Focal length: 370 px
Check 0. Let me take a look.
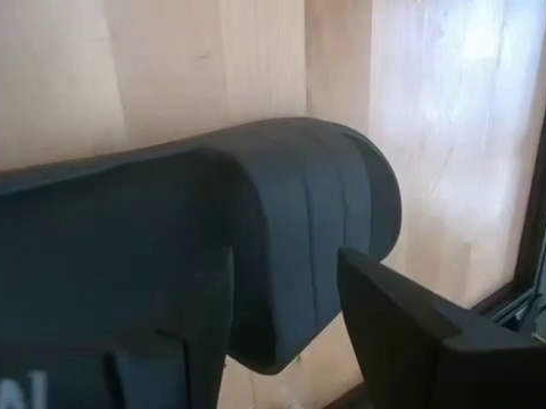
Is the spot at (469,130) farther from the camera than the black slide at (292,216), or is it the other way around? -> the spot at (469,130)
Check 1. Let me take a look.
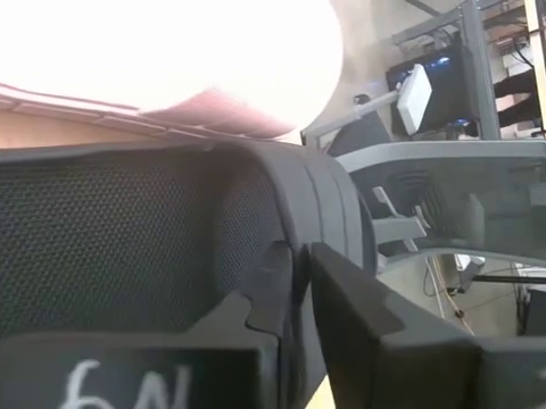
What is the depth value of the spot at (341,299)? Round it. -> 0.08 meters
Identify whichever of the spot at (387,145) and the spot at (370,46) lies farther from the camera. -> the spot at (370,46)
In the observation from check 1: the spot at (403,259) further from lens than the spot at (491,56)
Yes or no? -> no
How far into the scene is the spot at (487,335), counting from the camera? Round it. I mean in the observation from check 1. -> 3.30 meters
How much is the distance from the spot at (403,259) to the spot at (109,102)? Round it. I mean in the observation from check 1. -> 1.31 meters
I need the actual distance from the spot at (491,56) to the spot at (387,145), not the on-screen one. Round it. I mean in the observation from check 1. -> 2.13 meters
